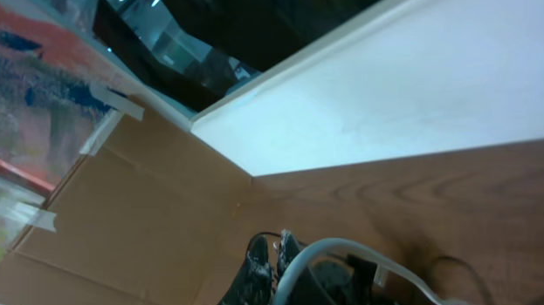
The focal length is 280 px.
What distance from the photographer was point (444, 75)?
0.501 metres

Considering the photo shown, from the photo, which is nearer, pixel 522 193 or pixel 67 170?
pixel 522 193

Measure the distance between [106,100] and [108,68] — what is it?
0.358 feet

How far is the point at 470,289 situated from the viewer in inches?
18.77

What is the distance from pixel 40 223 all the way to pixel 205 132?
22.60 inches

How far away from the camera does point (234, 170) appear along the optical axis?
1.216m

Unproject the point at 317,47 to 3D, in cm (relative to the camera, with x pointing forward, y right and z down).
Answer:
(58.3, 9.3, -21.6)

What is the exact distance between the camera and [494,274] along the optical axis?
46.6 centimetres

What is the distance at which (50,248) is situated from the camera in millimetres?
805

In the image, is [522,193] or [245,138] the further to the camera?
[245,138]

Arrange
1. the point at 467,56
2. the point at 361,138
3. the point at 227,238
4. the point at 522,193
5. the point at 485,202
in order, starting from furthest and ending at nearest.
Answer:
the point at 227,238, the point at 361,138, the point at 485,202, the point at 522,193, the point at 467,56

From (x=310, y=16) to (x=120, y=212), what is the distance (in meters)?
0.877

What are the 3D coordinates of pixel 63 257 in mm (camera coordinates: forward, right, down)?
(824, -619, 312)

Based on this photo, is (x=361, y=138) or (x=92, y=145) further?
(x=92, y=145)

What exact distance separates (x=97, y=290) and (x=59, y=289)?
0.100 m

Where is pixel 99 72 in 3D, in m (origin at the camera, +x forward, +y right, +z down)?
(0.914, -0.566, -0.262)

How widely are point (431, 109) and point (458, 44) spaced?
5.95 inches

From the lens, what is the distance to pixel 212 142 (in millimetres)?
1132

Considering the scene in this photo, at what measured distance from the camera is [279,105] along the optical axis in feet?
2.501

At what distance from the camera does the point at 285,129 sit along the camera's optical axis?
33.42 inches

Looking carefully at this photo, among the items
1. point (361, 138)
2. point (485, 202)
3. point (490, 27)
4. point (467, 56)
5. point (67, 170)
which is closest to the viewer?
point (490, 27)

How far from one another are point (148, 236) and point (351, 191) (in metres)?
0.704

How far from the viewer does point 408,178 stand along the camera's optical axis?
688mm
